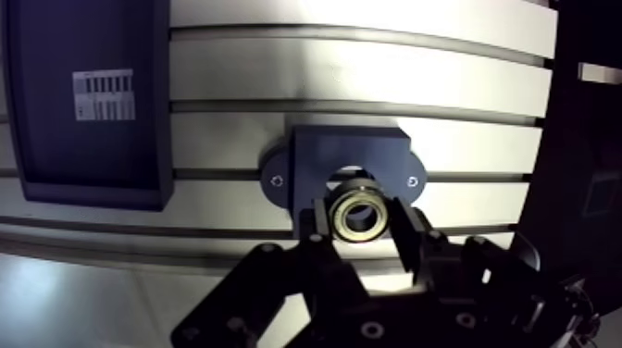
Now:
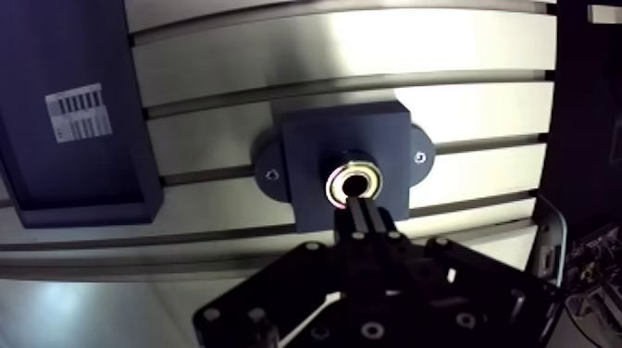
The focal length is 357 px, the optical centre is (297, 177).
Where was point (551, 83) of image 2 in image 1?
[539, 130]
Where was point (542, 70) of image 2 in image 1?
[533, 117]
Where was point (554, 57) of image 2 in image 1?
[546, 107]
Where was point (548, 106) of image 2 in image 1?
[534, 150]
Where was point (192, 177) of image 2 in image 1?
[202, 174]
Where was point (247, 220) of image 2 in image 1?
[247, 222]
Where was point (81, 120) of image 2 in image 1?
[106, 102]
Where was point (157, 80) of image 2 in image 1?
[186, 76]
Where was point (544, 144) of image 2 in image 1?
[527, 184]
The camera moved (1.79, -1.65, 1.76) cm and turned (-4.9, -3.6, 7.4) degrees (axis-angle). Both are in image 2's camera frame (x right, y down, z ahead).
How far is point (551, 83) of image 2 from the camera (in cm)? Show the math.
In image 1: (539, 130)
Lens distortion: too large to triangulate
Depth by eye ~ 20.7 cm
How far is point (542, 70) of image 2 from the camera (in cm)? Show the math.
In image 1: (533, 117)
Lens distortion: too large to triangulate
Depth by eye ~ 20.9 cm
